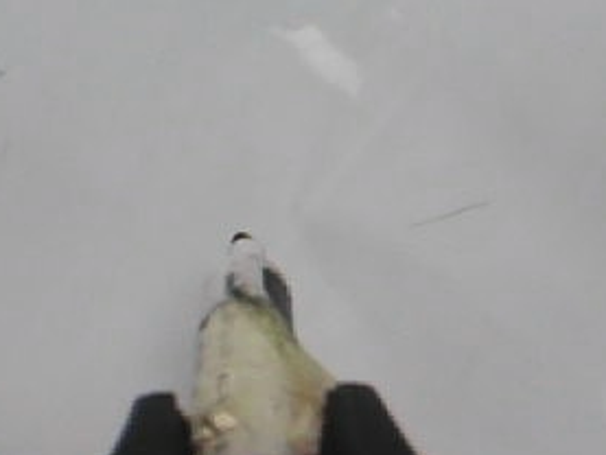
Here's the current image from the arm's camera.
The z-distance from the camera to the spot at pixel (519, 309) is 21.5 centimeters.
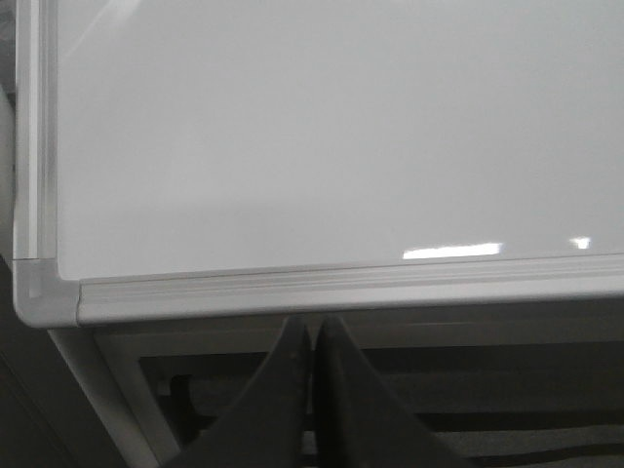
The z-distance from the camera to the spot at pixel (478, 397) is 28.7 centimeters.
